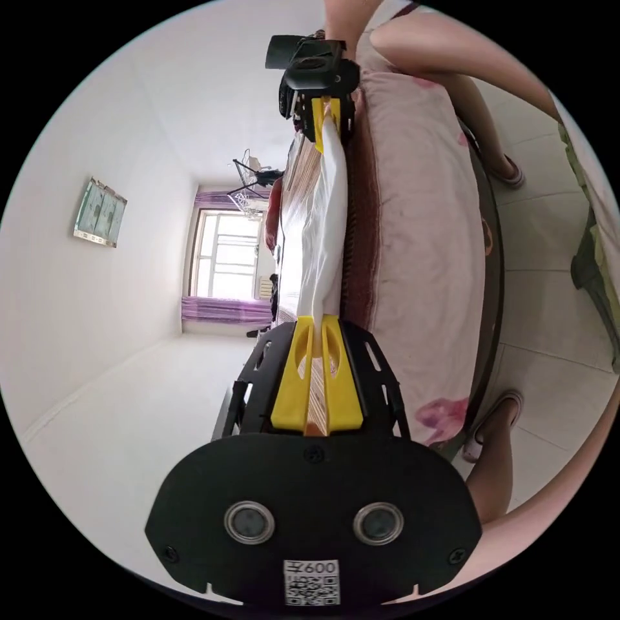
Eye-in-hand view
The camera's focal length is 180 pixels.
Where along the depth axis is pixel column 234, row 314, counting from the camera? Round it. Tell me briefly.
Relative to the camera, pixel column 234, row 314 sits at a depth of 5.1 m.
Where along the depth axis is pixel column 238, row 338, counting from the camera? Round it. Tell me briefly.
Relative to the camera, pixel column 238, row 338 sits at a depth of 5.3 m.
Where along the depth axis is pixel column 247, row 295, counting from the camera? Round it. Tell me briefly.
Relative to the camera, pixel column 247, row 295 sits at a depth of 5.5 m.
Where along the depth axis is pixel column 210, row 201, counting from the camera? Round it. Tell me briefly.
Relative to the camera, pixel column 210, row 201 sits at a depth of 4.4 m.
Where along the depth axis is pixel column 205, row 291, counting from the camera? Round it. Tell me briefly.
Relative to the camera, pixel column 205, row 291 sits at a depth of 5.2 m.
Where along the depth axis is pixel column 187, row 256, counting from the camera? Round it. Tell me briefly.
Relative to the camera, pixel column 187, row 256 sits at a depth of 4.6 m.
